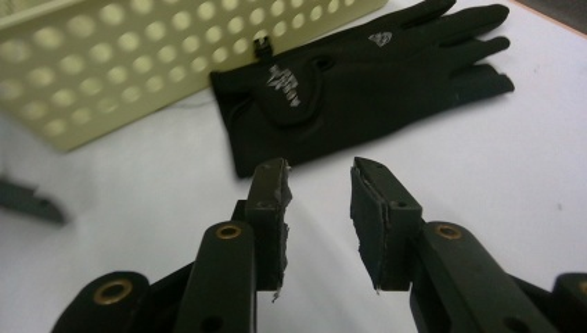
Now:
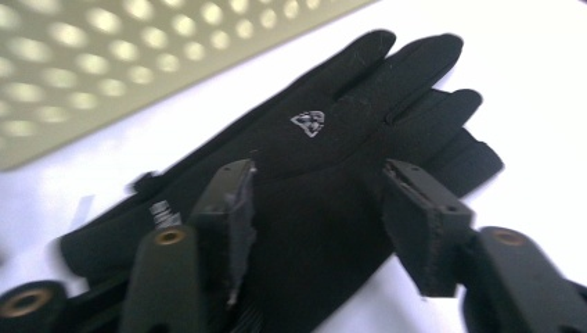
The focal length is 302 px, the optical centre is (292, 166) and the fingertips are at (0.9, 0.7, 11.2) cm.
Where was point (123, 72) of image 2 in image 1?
[188, 63]
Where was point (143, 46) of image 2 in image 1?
[205, 41]
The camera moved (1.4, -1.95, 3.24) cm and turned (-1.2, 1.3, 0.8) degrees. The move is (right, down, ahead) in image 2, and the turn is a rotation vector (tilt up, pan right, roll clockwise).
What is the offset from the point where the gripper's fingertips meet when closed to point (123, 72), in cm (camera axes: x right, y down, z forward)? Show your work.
In image 1: (188, 63)
Lens distortion: small
With the camera's turn undone = (188, 63) rotated by (1.2, -1.3, -0.8) degrees = (178, 57)
Parallax in x = 178 − 123 = 55 px
Pixels from centre = 178 − 292 = -114 px
Depth = (focal length × move right − pixels from centre × move ahead) / parallax = (302 × 1.4 − (-114) × 3.24) / 55 = (422.8 − (-369.36)) / 55 = 792.16 / 55 = 14.4 cm
Right of the camera = (x − centre x) × depth / focal length = (123 − 292) × 14.4 / 302 = -8.1 cm
Down from the camera = (y − centre y) × depth / focal length = (72 − 166) × 14.4 / 302 = -4.5 cm
From the fingertips = (right, down, depth) − fingertips = (-8.1, -4.5, 14.4) − (0.9, 0.7, 11.2) = (-9.0, -5.2, 3.2) cm
Between the fingers? no
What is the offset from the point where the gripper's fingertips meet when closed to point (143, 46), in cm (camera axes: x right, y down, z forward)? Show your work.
In image 1: (205, 41)
Lens distortion: small
With the camera's turn undone = (205, 41) rotated by (1.2, -1.3, -0.8) degrees = (195, 34)
Parallax in x = 195 − 143 = 52 px
Pixels from centre = 195 − 292 = -97 px
Depth = (focal length × move right − pixels from centre × move ahead) / parallax = (302 × 1.4 − (-97) × 3.24) / 52 = (422.8 − (-314.28)) / 52 = 737.08 / 52 = 14.2 cm
Right of the camera = (x − centre x) × depth / focal length = (143 − 292) × 14.2 / 302 = -7.0 cm
Down from the camera = (y − centre y) × depth / focal length = (46 − 166) × 14.2 / 302 = -5.6 cm
From the fingertips = (right, down, depth) − fingertips = (-7.0, -5.6, 14.2) − (0.9, 0.7, 11.2) = (-7.9, -6.3, 3.0) cm
Between the fingers? no
